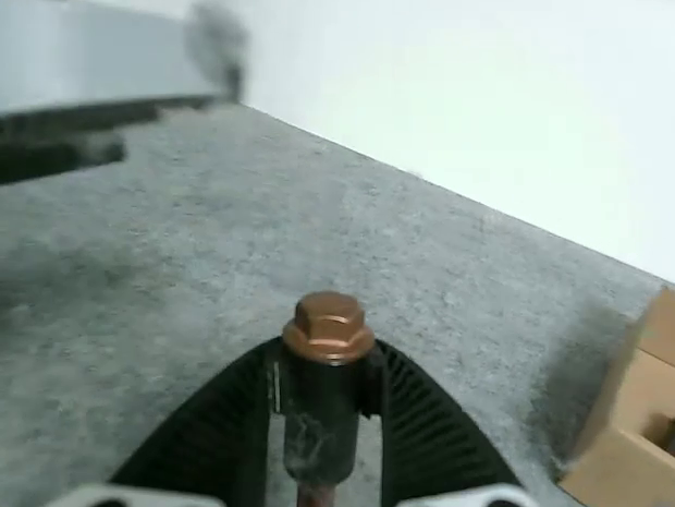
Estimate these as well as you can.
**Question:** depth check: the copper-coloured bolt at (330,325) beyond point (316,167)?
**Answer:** No.

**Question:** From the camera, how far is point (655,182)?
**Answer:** Maybe 39.1 cm.

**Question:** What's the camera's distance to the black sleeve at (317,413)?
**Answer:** Close to 11.4 cm.

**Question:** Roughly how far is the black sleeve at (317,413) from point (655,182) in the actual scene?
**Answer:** That's roughly 39.3 cm.

